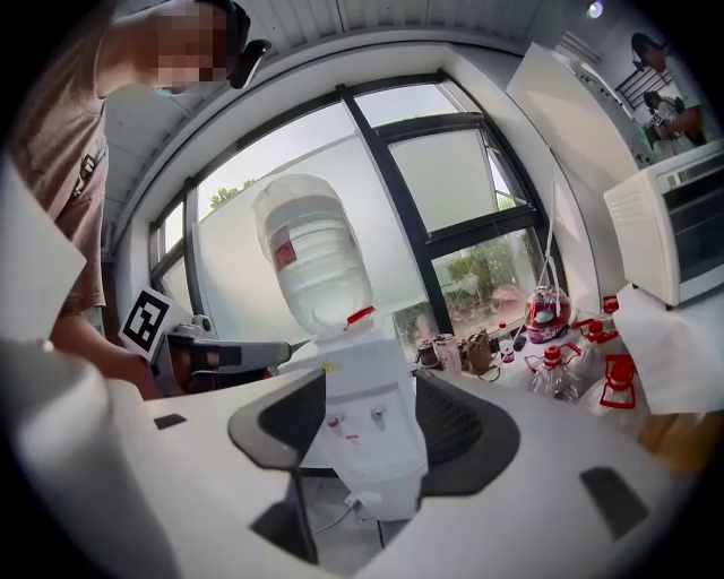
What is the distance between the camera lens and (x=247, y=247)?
1.077 m

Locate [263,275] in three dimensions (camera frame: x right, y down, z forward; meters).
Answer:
(-0.679, -0.083, 1.063)

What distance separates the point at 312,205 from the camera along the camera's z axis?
398 millimetres

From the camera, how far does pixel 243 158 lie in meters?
1.081

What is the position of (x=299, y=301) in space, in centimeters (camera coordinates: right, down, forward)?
(-15.4, 3.3, 39.6)

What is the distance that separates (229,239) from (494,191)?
1.998m

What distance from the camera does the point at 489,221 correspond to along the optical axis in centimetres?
82.1

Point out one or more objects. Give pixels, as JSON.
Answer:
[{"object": "water dispenser", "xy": [364, 379]}]

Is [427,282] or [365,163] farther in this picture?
[365,163]

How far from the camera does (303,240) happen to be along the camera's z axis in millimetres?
385

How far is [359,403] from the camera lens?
1.216ft

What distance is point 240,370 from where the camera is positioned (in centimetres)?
14.5

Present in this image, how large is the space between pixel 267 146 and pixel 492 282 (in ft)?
6.676

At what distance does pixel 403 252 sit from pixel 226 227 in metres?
1.336

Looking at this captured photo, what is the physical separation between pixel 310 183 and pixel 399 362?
0.491m

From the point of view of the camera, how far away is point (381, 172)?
34.11 inches

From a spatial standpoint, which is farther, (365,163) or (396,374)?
(365,163)

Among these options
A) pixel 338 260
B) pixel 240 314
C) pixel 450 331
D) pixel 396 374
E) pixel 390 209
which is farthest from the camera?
pixel 240 314
